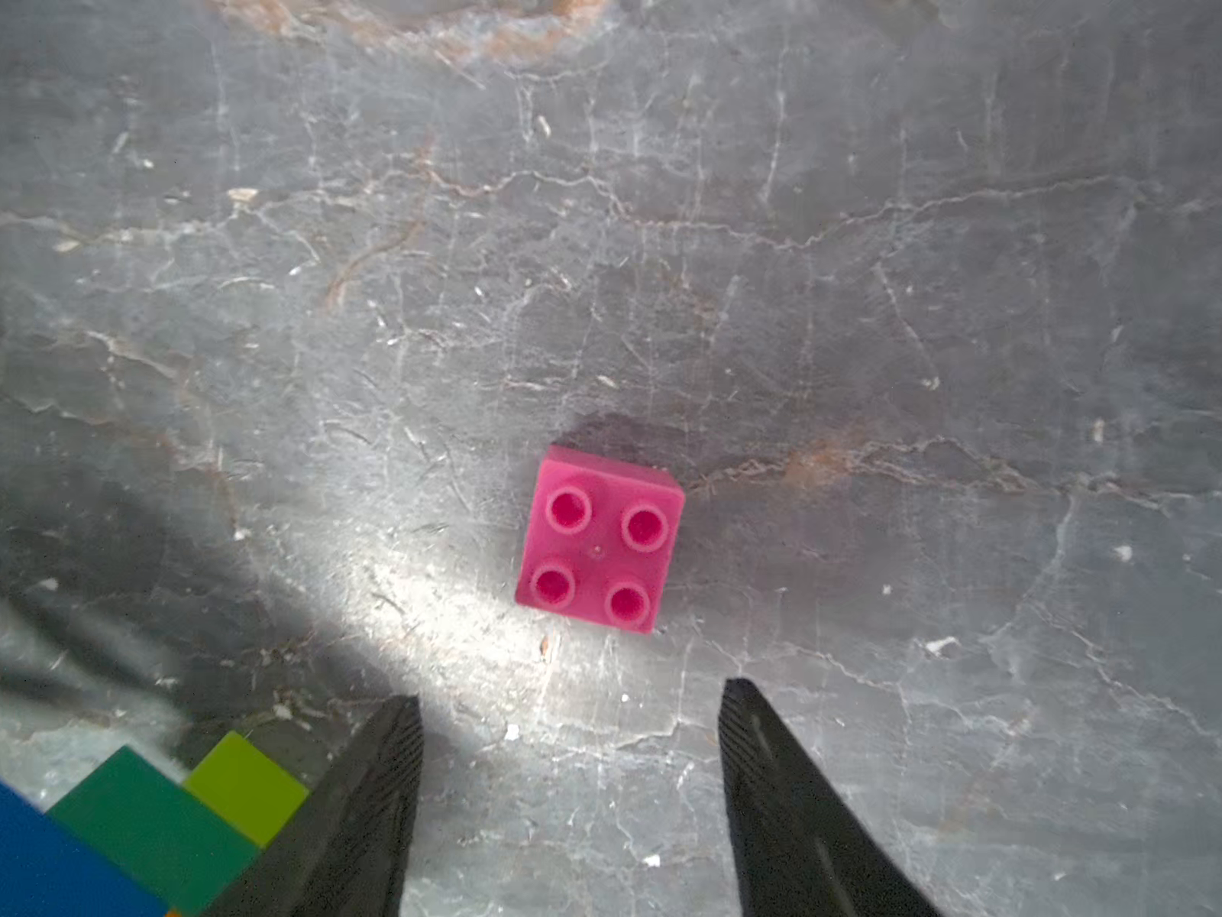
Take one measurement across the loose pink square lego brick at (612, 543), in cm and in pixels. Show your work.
Physical size ~ 3.2 cm
Opposite edges: (528, 523), (672, 557)
Size in the image = sqrt((672 - 528)**2 + (557 - 523)**2) = 148 px
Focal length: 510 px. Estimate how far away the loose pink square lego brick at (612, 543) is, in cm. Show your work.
Distance from the camera = focal length * physical size / size in the image = 510 * 3.2 / 148 = 11.0 cm
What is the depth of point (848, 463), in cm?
12.5
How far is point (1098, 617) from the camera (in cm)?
12.7
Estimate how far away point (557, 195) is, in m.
0.120
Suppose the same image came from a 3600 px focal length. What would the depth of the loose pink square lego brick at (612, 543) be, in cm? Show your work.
Distance from the camera = focal length * physical size / size in the image = 3600 * 3.2 / 148 = 77.8 cm
